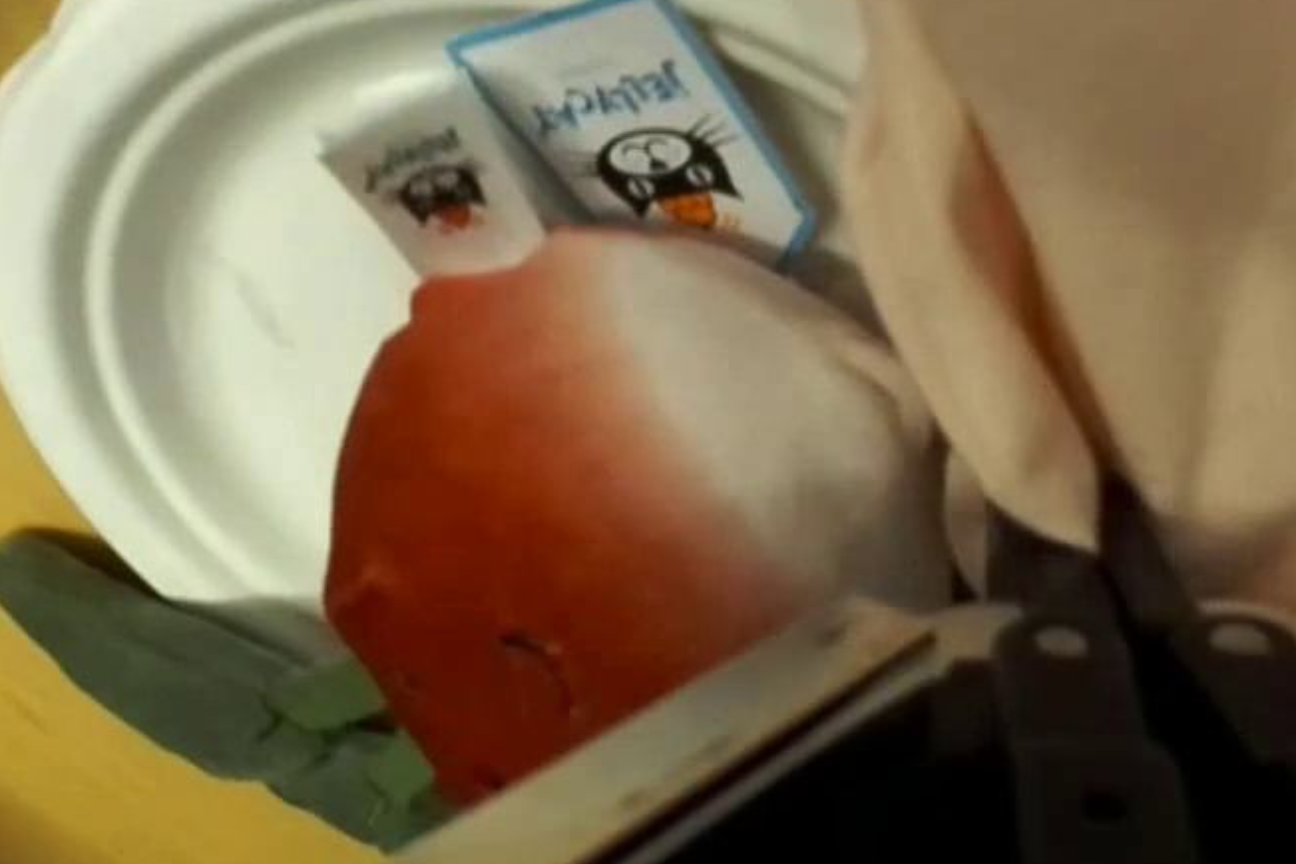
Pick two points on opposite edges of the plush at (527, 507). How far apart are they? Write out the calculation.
Actual size ≈ 6.9 cm
Edge pixels: (326, 592), (890, 357)
Size in the image = sqrt((890 - 326)^2 + (592 - 357)^2) = 611 px
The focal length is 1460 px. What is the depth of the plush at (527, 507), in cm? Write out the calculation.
Depth = focal length * actual size / size in the image = 1460 * 6.9 / 611 = 16.5 cm
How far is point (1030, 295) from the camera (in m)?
0.15
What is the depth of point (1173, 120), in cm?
14.3
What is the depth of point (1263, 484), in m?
0.15
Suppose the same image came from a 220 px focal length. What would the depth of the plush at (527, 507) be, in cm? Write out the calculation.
Depth = focal length * actual size / size in the image = 220 * 6.9 / 611 = 2.5 cm
